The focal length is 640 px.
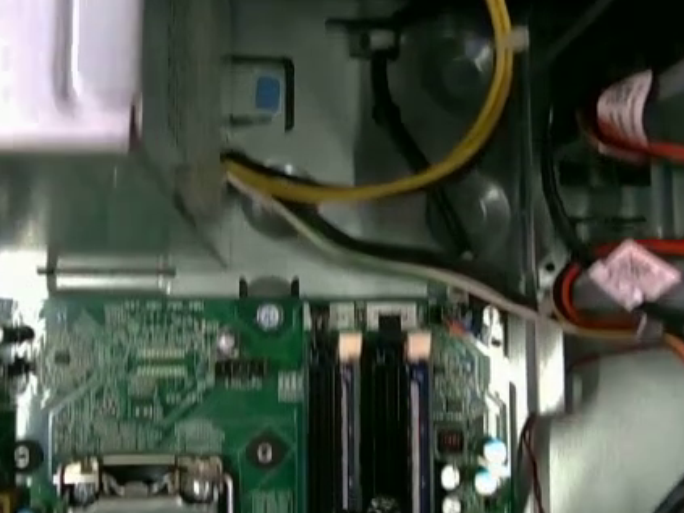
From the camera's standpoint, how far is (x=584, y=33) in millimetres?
206

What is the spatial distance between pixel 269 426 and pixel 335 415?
0.072 feet

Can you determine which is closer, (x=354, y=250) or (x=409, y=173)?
(x=354, y=250)

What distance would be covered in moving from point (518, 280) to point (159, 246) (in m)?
0.13

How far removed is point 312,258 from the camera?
21.8 cm

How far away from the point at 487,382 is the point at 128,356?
11.7cm

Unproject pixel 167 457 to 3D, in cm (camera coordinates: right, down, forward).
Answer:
(-5.4, 6.2, 19.5)

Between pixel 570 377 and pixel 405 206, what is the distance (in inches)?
3.35

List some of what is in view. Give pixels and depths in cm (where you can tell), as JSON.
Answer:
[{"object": "yellow cable", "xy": [502, 73]}, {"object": "ram", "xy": [385, 418], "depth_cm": 19.8}]

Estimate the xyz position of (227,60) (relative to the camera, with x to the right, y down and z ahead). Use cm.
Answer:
(-3.6, -6.1, 20.2)

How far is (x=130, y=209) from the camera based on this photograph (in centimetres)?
10.2

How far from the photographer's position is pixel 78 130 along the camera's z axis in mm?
65

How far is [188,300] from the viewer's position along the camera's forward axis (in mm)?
204

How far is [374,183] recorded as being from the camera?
8.86 inches

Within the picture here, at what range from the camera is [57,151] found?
0.07 m

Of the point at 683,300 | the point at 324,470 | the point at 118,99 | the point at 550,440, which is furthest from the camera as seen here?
the point at 550,440

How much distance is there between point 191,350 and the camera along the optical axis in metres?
0.20
